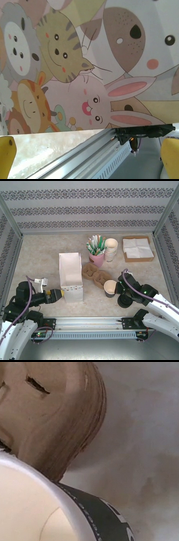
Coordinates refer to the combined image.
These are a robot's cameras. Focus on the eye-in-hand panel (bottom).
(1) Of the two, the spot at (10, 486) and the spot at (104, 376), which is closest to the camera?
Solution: That's the spot at (10, 486).
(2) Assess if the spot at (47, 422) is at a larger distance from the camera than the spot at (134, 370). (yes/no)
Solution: No
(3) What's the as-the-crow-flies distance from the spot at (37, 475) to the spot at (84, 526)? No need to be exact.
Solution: Approximately 2 cm.
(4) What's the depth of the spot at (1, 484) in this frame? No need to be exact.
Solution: Maybe 14 cm.
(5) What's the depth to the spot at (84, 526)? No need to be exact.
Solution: It's 10 cm away.
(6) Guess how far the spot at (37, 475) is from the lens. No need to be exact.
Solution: Roughly 10 cm.
